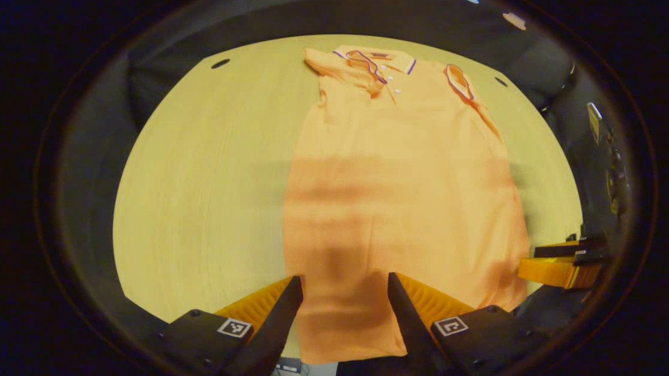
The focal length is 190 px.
From the viewpoint of this photo, pixel (395, 154) is 0.22 m away.
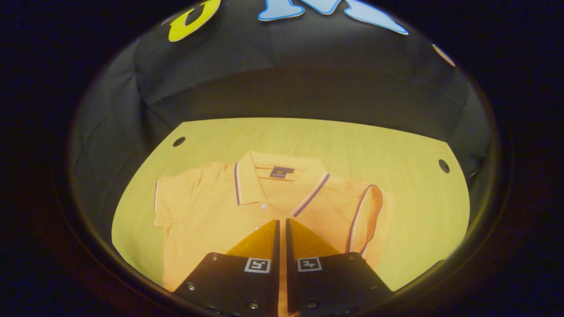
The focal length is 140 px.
From the viewpoint of this photo, pixel (196, 171) is 0.28 m away.
